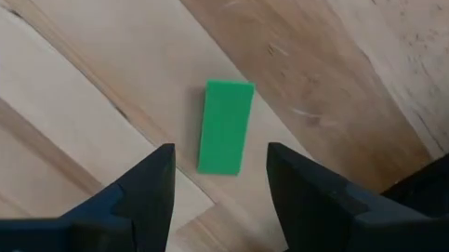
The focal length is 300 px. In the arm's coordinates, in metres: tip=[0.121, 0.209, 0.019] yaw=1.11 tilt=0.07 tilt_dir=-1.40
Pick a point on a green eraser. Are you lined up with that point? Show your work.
Green eraser: pixel (229, 94)
Going straight down, the gripper lands at: (224, 122)
Gap right in the picture ~ 0.002 m
Gap up in the picture ~ 0.013 m
Picture right, in the arm's axes = (cos(yaw), sin(yaw)) = (cos(1.11), sin(1.11)) = (0.445, 0.896)
Picture up, in the arm's axes = (-sin(yaw), cos(yaw)) = (-0.896, 0.445)
Move = gap right * picture right + gap up * picture up = 0.002 * (0.445, 0.896) + 0.013 * (-0.896, 0.445) = (-0.011, 0.008) m
Target = tip + move = (0.121, 0.209) + (-0.011, 0.008) = (0.110, 0.217) m
Length of the move = sqrt((-0.011)**2 + 0.008**2) = 0.014 m
Lined up (within 0.02 m)? 0.014 < 0.02, so yes
